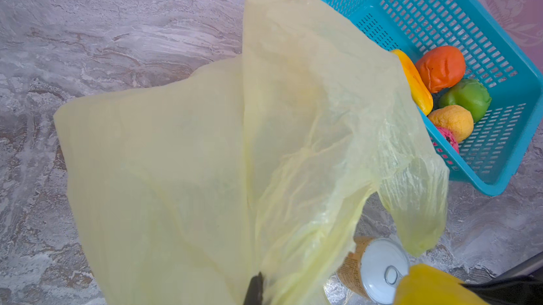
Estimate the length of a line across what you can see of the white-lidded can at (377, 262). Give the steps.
Physical size ≈ 7.4 cm
Edges: (360, 295), (389, 239)
Size in the image = √((389 − 360)² + (295 − 239)²) = 63 px
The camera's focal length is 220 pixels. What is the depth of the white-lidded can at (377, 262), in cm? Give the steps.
Distance from the camera = focal length × physical size ÷ size in the image = 220 × 7.4 ÷ 63 = 25.8 cm
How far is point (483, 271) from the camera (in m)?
0.377
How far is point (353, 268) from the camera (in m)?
0.274
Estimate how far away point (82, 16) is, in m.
0.312
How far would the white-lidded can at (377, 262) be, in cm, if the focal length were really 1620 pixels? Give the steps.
Distance from the camera = focal length × physical size ÷ size in the image = 1620 × 7.4 ÷ 63 = 190.3 cm
